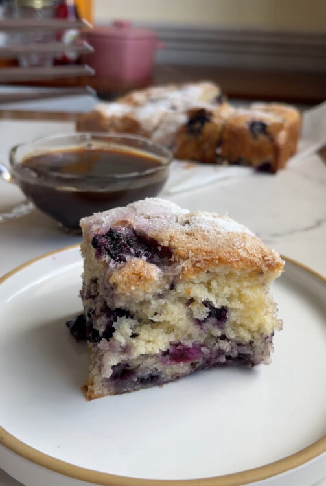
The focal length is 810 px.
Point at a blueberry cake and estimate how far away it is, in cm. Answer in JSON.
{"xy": [201, 124], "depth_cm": 74.3}
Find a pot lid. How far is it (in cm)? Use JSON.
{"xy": [122, 31], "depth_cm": 99.9}
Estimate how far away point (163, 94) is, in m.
0.789
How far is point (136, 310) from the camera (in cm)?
44.3
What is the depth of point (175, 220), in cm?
47.2
